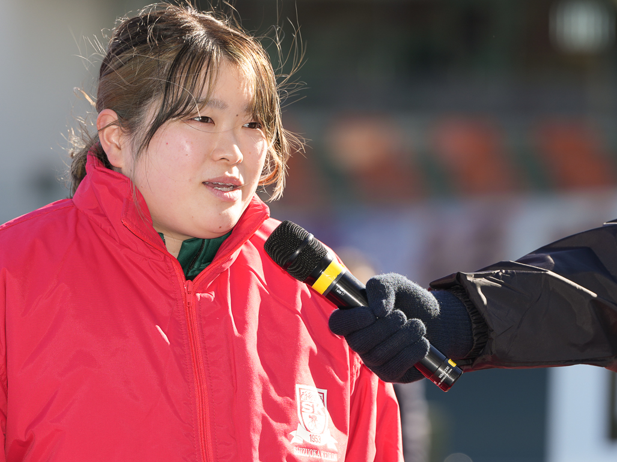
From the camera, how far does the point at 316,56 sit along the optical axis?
3679 cm

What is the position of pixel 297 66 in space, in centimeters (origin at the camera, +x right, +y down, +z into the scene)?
(-2, -31, 452)

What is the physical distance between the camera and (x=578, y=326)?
12.5 feet

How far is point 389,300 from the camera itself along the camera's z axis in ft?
11.7

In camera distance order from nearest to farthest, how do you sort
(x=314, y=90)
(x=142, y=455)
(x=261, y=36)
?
(x=142, y=455)
(x=261, y=36)
(x=314, y=90)

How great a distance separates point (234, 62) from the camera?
13.2ft

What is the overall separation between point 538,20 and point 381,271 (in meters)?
13.1

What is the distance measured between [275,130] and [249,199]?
188 millimetres

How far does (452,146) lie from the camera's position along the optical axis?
33.5 metres

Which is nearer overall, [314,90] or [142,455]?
[142,455]

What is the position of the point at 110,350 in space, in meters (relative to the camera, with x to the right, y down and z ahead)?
(-0.30, 0.18, 3.69)

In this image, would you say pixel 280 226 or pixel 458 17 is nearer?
pixel 280 226

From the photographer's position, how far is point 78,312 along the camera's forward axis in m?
3.70

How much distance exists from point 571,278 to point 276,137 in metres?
0.66

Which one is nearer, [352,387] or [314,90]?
[352,387]

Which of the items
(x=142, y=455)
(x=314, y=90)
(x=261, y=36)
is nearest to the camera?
(x=142, y=455)

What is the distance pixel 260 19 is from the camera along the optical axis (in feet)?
117

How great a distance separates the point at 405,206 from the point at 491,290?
26760mm

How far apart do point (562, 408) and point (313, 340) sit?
14.6 ft

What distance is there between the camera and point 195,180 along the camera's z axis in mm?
3939

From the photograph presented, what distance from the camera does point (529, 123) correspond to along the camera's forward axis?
119ft

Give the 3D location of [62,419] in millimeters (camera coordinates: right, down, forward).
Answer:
(-366, 282, 3596)

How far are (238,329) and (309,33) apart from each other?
111 ft
